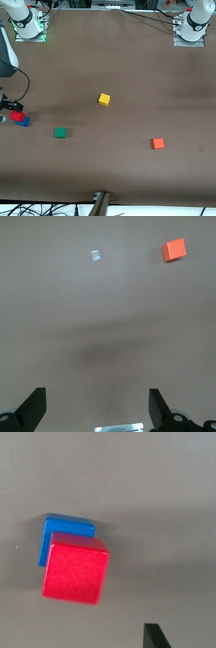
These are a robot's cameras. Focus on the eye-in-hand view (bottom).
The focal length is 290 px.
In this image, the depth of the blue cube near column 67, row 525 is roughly 0.29 meters.
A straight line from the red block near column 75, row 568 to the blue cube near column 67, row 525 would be 0.07 meters long.
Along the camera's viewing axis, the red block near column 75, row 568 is 0.23 meters out.
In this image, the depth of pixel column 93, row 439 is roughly 0.32 meters.
